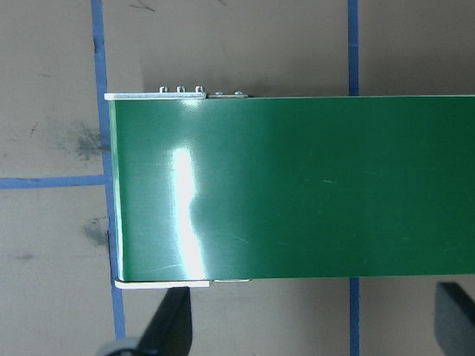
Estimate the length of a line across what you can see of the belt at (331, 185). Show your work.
Physical size: about 15.0 cm
Edges: (329, 98), (334, 276)
Apparent size = sqrt((334 - 329)^2 + (276 - 98)^2) = 178 px
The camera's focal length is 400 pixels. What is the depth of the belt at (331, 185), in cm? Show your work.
Depth = focal length * physical size / apparent size = 400 * 15.0 / 178 = 33.7 cm
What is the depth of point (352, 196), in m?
0.332
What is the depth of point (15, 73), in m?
0.382
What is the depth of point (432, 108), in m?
0.326
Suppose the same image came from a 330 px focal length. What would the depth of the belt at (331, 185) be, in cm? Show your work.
Depth = focal length * physical size / apparent size = 330 * 15.0 / 178 = 27.8 cm
